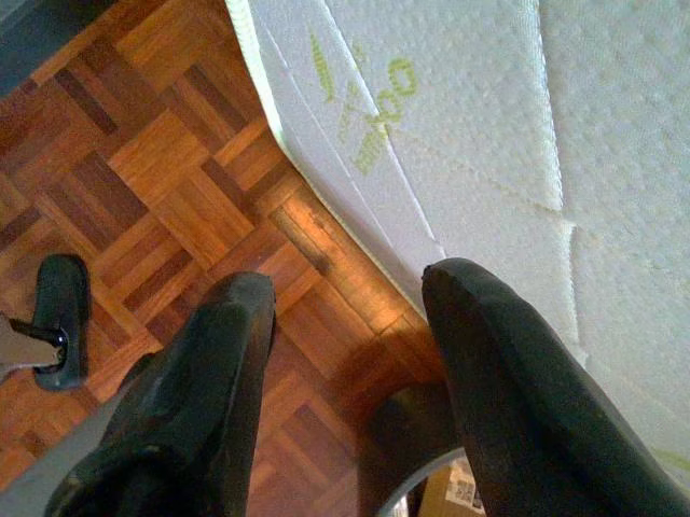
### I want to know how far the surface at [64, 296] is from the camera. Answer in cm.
62.8

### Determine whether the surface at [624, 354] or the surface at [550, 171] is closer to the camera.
surface at [550, 171]

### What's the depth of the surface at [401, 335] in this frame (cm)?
68.0

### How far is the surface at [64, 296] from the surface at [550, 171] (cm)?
68.5

